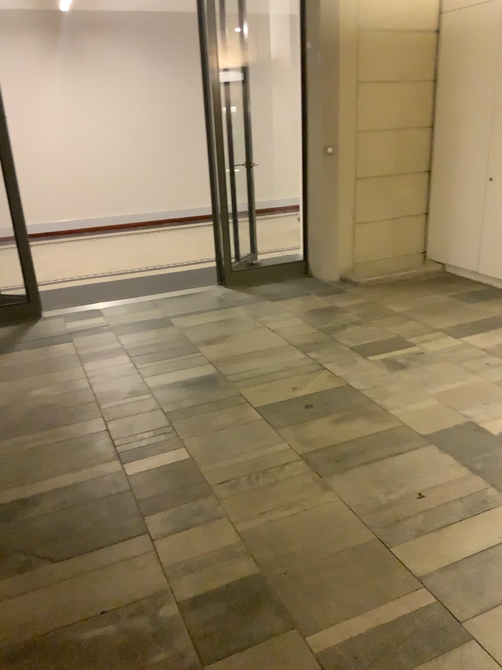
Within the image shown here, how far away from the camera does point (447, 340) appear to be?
3.73 meters

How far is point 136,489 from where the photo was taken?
237 cm

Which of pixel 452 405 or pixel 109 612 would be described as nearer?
pixel 109 612

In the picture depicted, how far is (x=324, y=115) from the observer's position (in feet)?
16.1

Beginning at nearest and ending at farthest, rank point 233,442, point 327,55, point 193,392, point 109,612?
1. point 109,612
2. point 233,442
3. point 193,392
4. point 327,55

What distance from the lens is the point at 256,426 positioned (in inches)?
111

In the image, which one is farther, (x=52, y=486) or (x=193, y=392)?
(x=193, y=392)

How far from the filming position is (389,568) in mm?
1895

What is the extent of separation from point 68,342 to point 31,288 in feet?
2.74

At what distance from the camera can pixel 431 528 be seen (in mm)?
2064

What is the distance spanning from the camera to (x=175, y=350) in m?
3.81

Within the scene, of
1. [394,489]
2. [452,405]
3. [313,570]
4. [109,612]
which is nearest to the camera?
[109,612]

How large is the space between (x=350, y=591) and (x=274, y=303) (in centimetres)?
308

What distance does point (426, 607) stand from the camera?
174 centimetres

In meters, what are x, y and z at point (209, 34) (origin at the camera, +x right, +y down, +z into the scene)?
(-0.34, -2.42, 4.58)

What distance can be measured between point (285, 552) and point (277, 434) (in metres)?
0.81

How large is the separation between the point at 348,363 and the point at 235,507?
1.51 m

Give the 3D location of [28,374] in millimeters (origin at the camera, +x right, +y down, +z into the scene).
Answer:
(-1411, 297, 3547)

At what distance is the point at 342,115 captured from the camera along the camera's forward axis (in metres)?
4.79

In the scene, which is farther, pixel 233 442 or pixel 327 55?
pixel 327 55

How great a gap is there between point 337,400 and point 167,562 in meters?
1.40

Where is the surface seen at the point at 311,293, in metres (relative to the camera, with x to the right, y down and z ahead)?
(0.54, -0.31, 4.93)

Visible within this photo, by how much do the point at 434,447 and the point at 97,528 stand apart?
1516 mm
